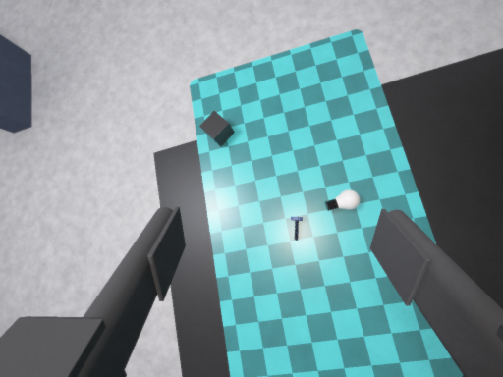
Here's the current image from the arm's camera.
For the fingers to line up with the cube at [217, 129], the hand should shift 3.1 inches to the left.
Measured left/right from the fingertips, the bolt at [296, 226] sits 2.3 inches to the right.
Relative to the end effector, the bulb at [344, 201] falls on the right.
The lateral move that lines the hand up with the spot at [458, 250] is 11.4 inches to the right.
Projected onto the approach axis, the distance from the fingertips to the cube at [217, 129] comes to 13.4 inches.
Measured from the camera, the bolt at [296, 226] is 15.5 inches away.
